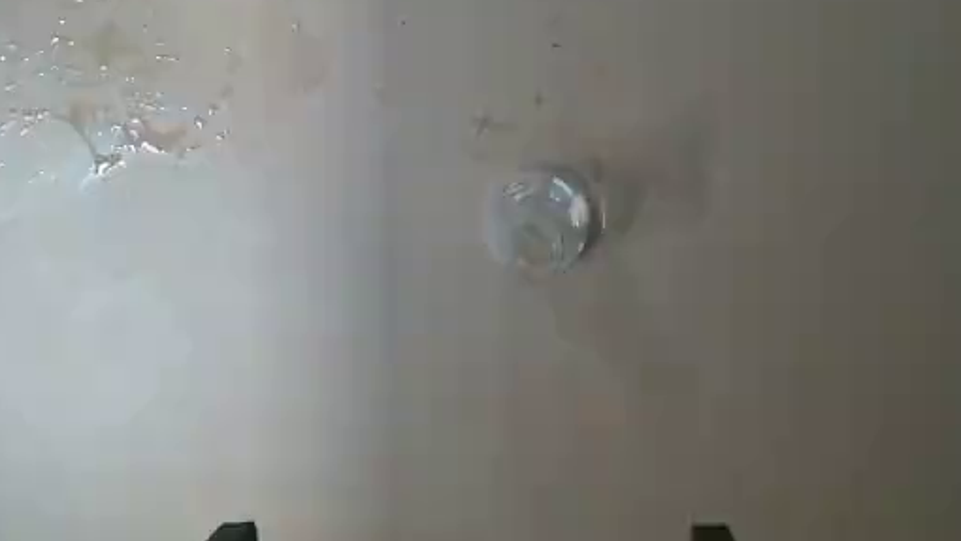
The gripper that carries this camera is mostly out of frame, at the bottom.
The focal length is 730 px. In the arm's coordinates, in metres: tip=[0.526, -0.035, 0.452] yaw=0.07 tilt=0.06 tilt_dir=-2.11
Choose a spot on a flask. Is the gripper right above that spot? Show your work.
Flask: pixel (543, 217)
Where the gripper would land: (529, 254)
Error right in the image ~ 0.012 m
Error up in the image ~ 0.030 m
Image right, in the arm's axes = (cos(yaw), sin(yaw)) = (cos(0.07), sin(0.07)) = (0.998, 0.070)
Image up, in the arm's axes = (-sin(yaw), cos(yaw)) = (-0.070, 0.998)
Move = error right * image right + error up * image up = 0.012 * (0.998, 0.070) + 0.030 * (-0.070, 0.998) = (0.010, 0.031) m
New position = tip + move = (0.526, -0.035) + (0.010, 0.031) = (0.536, -0.004) m
Length of the move = sqrt(0.010**2 + 0.031**2) = 0.033 m
Lined up (within 0.02 m)? 0.033 >= 0.02, so no
